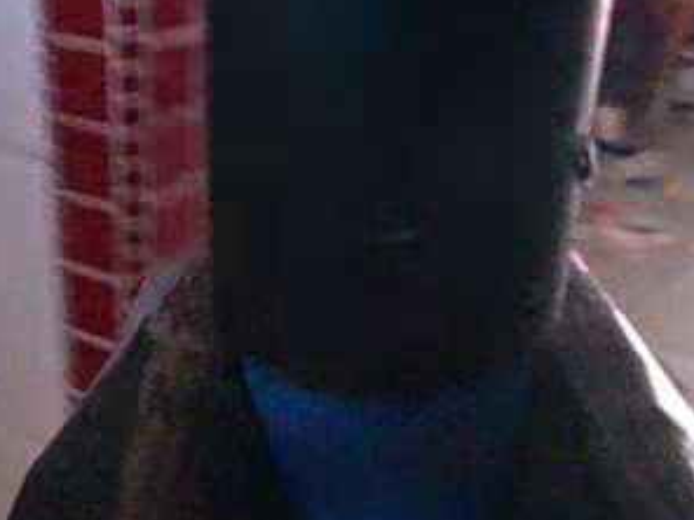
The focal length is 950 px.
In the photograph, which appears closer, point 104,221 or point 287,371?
point 287,371

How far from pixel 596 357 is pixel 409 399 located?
1.4 centimetres

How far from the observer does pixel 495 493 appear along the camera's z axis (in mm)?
69

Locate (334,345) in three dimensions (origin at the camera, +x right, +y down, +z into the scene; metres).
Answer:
(-0.001, 0.006, 0.064)

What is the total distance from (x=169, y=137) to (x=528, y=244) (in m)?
0.54

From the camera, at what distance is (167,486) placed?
6.0 cm

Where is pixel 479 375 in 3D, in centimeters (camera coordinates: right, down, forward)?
(0.9, 0.8, 6.5)

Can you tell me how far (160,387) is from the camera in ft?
0.21

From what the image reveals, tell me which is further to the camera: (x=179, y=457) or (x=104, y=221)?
(x=104, y=221)

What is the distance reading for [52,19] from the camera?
0.54 meters

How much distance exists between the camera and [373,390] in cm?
6.4

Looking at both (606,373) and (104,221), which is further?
(104,221)

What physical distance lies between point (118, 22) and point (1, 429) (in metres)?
0.37

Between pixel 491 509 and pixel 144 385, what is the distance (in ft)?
0.09

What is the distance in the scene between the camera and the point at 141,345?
0.227ft

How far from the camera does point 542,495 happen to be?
0.218ft

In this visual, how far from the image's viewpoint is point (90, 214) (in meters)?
0.58

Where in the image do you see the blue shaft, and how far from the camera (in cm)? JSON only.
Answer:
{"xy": [397, 495], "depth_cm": 6.8}
